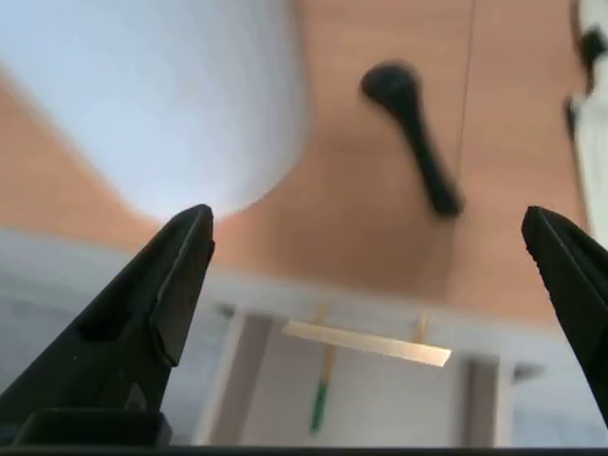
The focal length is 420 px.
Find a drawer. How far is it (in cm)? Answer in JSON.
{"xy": [402, 403], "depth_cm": 59.8}
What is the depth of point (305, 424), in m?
0.595
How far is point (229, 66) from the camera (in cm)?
19.8
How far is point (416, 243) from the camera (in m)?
0.265
